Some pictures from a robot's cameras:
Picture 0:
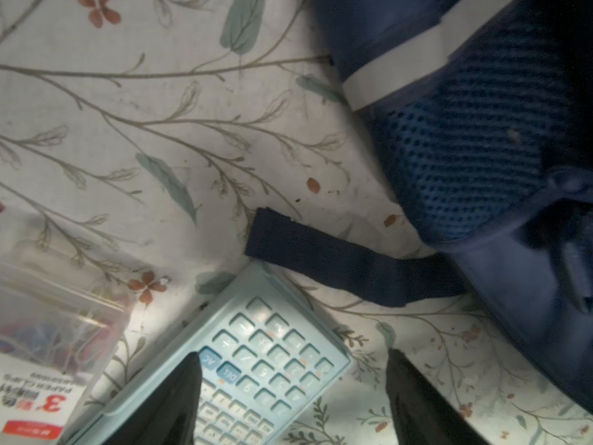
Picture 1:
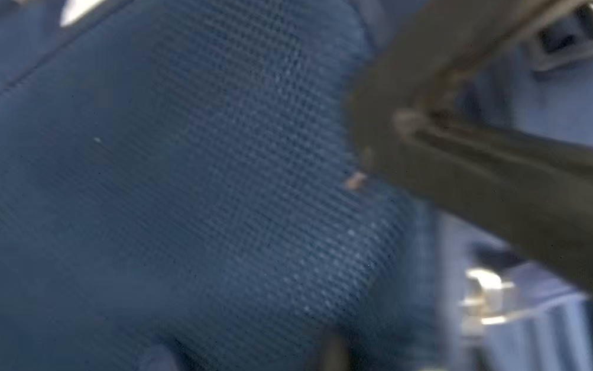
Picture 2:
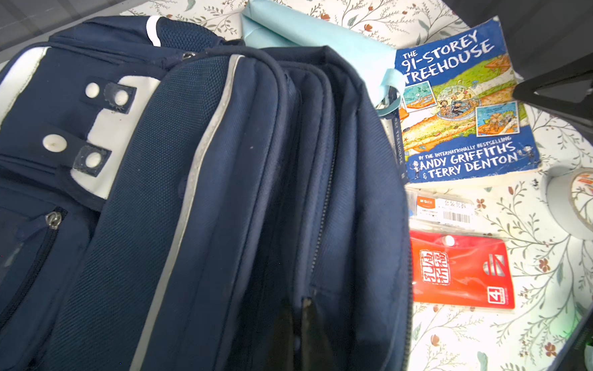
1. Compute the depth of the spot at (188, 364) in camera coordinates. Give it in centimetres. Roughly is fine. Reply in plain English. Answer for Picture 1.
Roughly 13 centimetres.
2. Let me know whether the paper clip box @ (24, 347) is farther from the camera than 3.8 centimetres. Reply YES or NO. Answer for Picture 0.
YES
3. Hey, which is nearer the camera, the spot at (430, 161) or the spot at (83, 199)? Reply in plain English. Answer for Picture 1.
The spot at (430, 161), I think.
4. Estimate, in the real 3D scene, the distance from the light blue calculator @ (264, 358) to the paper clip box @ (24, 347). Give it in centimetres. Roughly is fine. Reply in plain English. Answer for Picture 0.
Somewhere around 9 centimetres.
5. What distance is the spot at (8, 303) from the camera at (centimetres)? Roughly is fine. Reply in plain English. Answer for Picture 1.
That's 15 centimetres.
